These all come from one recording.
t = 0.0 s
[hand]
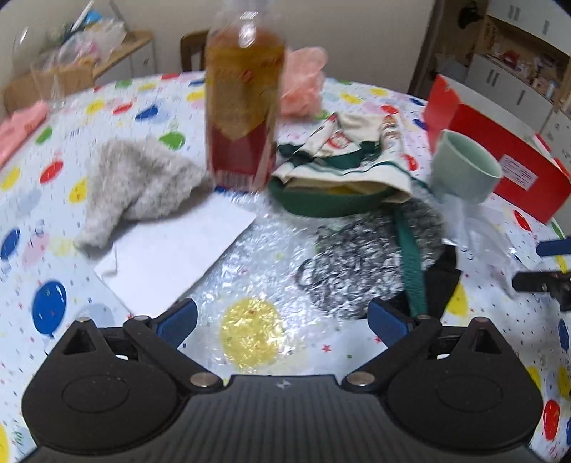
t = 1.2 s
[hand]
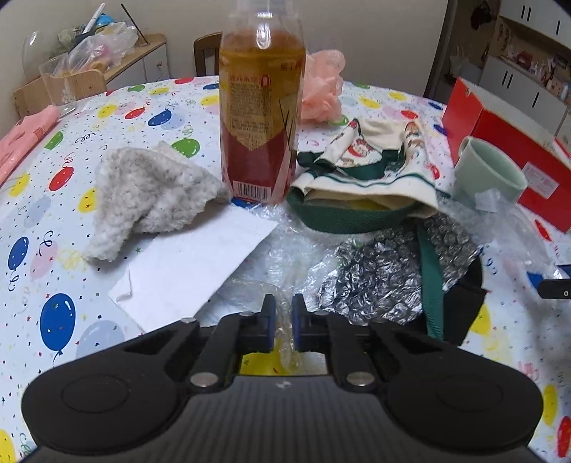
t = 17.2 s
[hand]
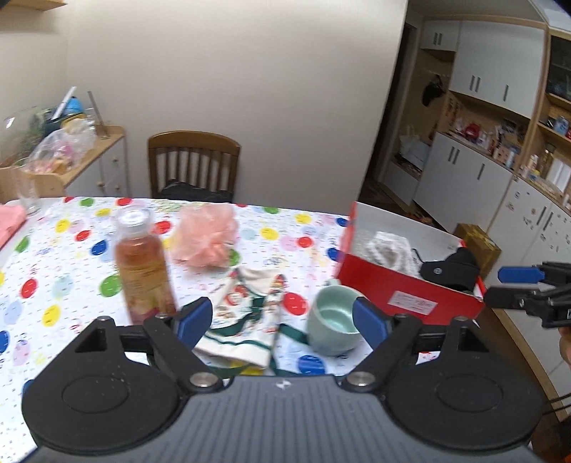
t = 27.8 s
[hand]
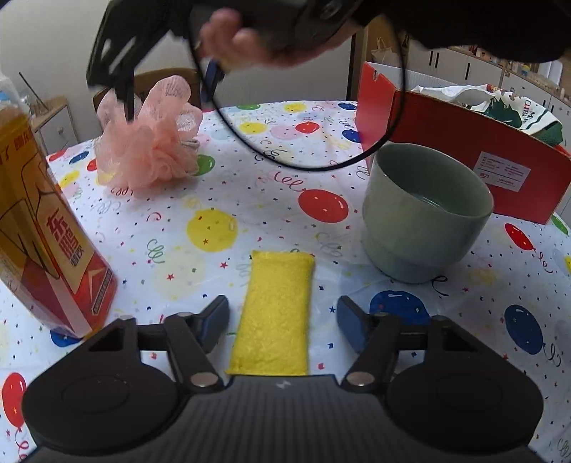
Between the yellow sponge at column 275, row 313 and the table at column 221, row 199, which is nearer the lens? the yellow sponge
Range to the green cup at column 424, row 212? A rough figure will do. ~0.13 m
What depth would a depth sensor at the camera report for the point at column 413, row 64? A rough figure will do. ~1.83 m
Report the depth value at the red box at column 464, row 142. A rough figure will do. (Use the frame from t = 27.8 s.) ~0.19 m
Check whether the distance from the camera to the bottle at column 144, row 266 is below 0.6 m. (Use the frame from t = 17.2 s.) yes
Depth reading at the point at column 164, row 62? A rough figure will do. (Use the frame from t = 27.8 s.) ~0.80 m
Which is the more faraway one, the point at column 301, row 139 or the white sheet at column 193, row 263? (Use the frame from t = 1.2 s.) the point at column 301, row 139
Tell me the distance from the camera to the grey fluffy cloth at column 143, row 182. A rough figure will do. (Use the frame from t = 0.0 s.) ~0.20 m
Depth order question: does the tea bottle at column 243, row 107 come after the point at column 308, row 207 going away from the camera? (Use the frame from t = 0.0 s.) no
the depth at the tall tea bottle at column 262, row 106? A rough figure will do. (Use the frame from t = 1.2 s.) ~0.17 m
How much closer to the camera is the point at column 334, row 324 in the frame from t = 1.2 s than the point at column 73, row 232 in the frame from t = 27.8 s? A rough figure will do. 0.03 m
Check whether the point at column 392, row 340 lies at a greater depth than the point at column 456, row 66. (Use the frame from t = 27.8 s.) no
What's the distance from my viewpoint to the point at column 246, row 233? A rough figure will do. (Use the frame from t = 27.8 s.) ~0.21 m
